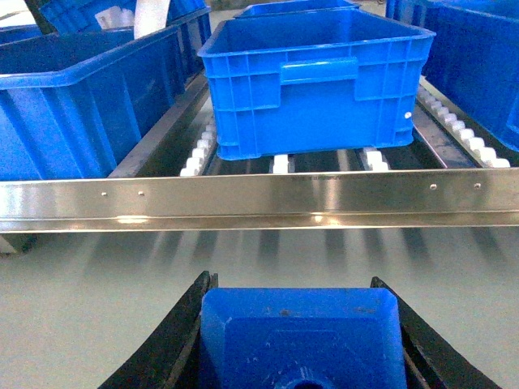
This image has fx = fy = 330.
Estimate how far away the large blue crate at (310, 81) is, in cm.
46.4
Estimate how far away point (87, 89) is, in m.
0.44
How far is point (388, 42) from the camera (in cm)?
42.0
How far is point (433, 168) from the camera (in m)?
0.45
